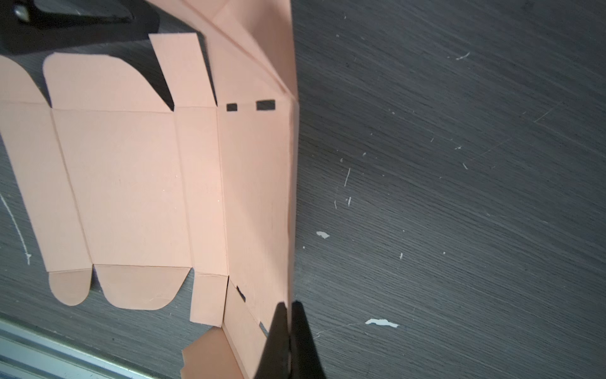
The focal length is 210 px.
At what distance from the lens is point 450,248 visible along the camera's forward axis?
210mm

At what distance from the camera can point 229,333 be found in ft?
0.64

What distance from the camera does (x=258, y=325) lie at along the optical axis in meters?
0.14

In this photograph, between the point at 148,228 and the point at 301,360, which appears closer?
the point at 301,360

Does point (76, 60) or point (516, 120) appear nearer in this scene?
point (76, 60)

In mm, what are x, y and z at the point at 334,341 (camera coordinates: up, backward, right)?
(-150, -227, 49)

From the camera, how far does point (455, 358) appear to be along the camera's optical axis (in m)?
0.23

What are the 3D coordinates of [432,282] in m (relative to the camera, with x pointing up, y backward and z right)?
(-0.087, -0.216, 0.146)

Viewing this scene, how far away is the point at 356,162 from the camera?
0.20m

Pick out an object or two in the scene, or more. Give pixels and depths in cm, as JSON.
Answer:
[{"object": "table", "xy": [404, 196], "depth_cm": 20.1}]

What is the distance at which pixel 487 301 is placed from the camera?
0.22 meters

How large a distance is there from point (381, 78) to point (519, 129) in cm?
13.4

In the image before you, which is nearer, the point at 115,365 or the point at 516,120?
the point at 516,120

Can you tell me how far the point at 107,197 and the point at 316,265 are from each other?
20.4 cm

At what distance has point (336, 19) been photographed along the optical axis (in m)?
0.18

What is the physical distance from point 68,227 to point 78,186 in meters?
0.04

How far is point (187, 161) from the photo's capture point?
0.612ft

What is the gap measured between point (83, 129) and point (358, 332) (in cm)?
31.5
